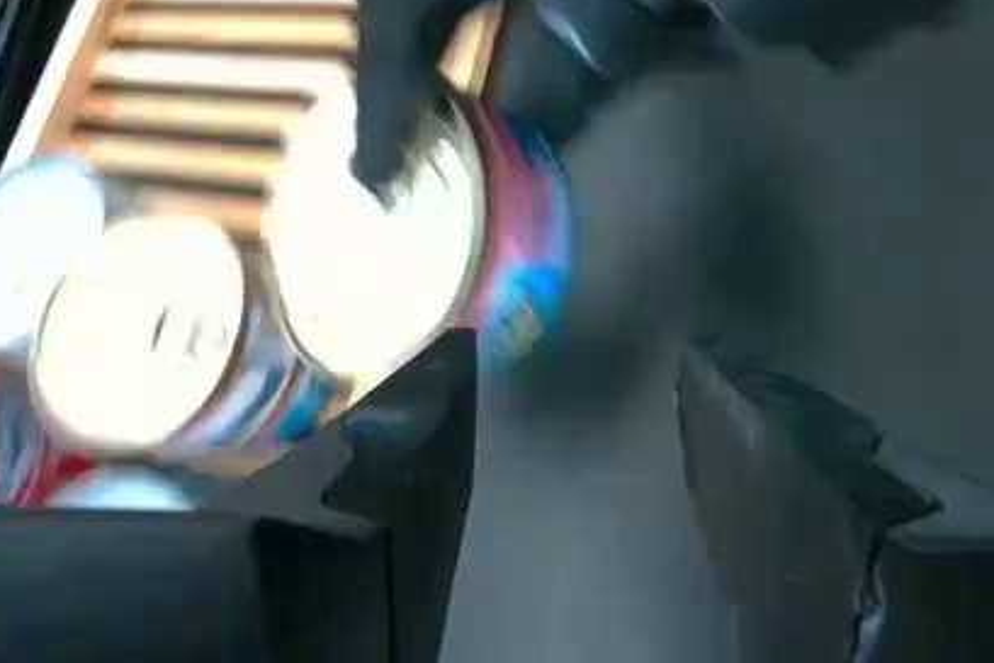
Distance of the lid at column 373, row 239 from the gripper fingertips, in centimetres? Digits only.
10.4
